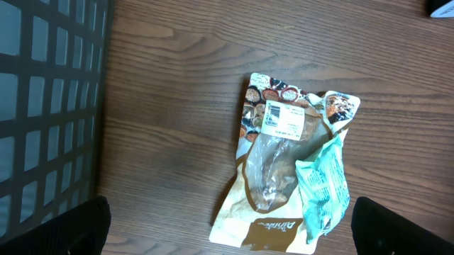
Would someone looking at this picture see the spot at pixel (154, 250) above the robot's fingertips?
no
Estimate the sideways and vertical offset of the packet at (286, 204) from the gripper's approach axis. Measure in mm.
right by 74 mm and down by 144 mm
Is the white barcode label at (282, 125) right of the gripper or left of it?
right
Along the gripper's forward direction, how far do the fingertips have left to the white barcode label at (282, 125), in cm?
17.8 cm
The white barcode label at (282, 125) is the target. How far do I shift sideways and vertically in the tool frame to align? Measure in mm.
right by 65 mm and down by 45 mm
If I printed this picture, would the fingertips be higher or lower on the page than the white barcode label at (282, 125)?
lower
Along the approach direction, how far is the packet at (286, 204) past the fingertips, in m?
0.150 m
